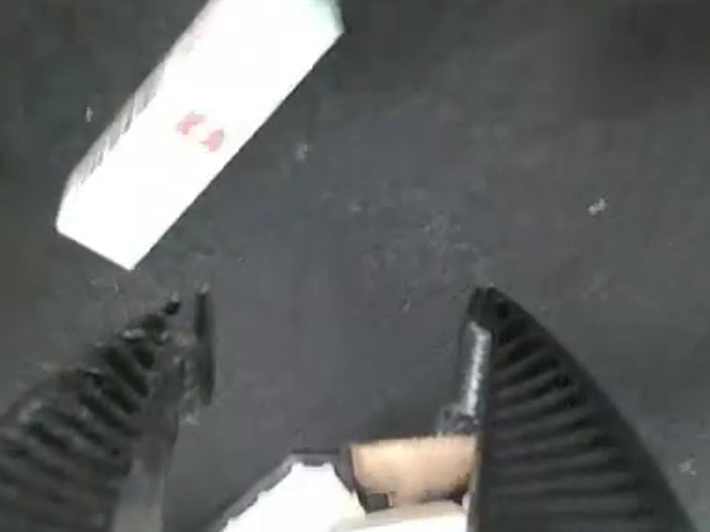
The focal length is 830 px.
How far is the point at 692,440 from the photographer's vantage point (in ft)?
0.756

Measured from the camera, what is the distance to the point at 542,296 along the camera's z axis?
0.190 metres

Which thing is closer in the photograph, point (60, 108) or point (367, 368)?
point (60, 108)

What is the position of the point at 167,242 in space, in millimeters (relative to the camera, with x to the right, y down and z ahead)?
(-39, -5, 170)

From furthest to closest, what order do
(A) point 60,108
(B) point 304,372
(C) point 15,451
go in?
(B) point 304,372 > (A) point 60,108 > (C) point 15,451

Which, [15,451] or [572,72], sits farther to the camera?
[572,72]

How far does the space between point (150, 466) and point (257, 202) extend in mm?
68

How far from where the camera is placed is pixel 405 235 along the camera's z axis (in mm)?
175

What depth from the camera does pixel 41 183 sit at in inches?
6.18

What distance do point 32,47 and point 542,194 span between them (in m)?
0.101

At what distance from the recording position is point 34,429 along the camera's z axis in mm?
103

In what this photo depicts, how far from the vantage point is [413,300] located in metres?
0.188

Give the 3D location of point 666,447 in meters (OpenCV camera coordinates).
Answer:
(0.082, 0.048, 0.232)

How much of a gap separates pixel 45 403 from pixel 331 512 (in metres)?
0.146

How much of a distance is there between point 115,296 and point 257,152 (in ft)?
0.162

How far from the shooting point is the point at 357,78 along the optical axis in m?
0.148

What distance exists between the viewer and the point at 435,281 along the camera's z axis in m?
0.185

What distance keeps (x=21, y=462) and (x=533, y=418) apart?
6.1 centimetres

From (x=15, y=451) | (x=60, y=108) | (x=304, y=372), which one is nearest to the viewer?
(x=15, y=451)

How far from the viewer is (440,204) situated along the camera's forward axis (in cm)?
17.0

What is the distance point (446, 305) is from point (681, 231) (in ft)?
0.168

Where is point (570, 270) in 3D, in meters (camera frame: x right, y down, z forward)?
(0.046, 0.001, 0.185)
